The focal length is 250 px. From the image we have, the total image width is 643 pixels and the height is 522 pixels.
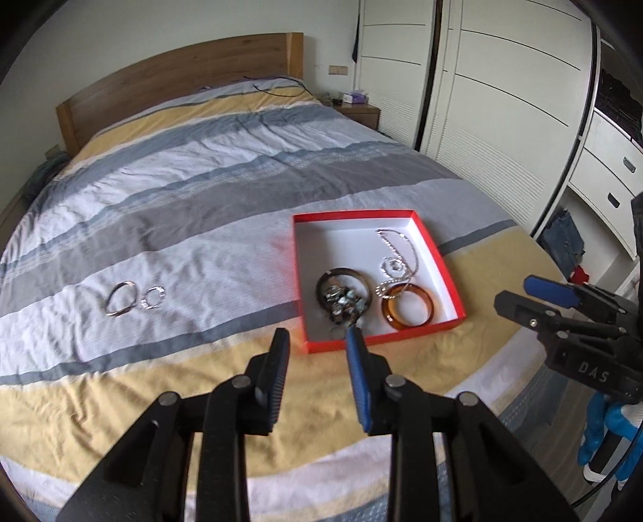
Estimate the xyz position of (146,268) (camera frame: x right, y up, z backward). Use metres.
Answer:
(-0.286, 0.003, -0.340)

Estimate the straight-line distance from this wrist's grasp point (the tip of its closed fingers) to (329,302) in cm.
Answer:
18.2

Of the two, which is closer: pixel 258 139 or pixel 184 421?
pixel 184 421

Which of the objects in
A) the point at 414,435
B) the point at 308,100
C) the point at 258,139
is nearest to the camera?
the point at 414,435

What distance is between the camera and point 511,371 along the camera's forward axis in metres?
0.237

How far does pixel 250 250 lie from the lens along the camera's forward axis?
1.218 ft

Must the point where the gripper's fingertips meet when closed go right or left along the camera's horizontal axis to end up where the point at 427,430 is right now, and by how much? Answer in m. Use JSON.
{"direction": "right", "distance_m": 0.030}

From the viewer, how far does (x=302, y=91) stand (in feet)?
3.892

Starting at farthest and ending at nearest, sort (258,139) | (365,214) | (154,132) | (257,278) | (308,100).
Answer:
(308,100) → (154,132) → (258,139) → (365,214) → (257,278)

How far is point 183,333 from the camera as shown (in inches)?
10.97

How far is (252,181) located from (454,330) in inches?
18.89

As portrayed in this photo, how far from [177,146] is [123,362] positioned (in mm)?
798

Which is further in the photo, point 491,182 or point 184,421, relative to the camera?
point 491,182

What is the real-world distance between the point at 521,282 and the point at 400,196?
298 mm

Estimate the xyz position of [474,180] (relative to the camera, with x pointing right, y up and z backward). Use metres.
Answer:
(0.847, 0.486, -1.075)

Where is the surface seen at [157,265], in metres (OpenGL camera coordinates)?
(-0.266, 0.008, -0.346)

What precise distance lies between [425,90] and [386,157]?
103.2cm

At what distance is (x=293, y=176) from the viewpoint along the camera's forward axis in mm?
518

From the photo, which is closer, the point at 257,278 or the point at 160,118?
the point at 257,278

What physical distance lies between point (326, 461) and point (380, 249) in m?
0.307

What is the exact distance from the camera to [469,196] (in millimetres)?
510

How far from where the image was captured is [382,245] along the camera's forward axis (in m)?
0.386

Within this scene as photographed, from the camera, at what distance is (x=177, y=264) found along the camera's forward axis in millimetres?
351

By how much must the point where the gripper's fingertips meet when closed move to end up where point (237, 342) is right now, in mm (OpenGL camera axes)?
(-96, -52, -147)

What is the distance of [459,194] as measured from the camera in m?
0.509

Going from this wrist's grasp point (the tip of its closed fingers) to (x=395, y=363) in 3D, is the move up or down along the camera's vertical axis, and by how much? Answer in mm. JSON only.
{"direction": "down", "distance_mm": 73}

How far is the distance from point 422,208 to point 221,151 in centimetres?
58.9
